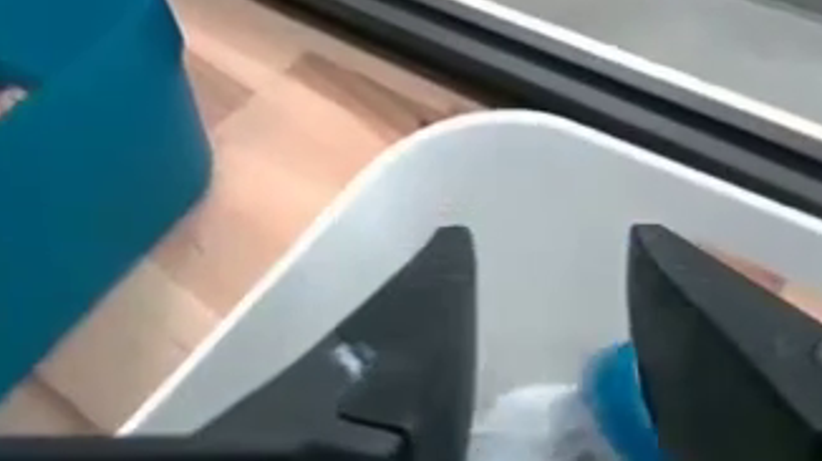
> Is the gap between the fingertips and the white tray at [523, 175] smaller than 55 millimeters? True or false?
true
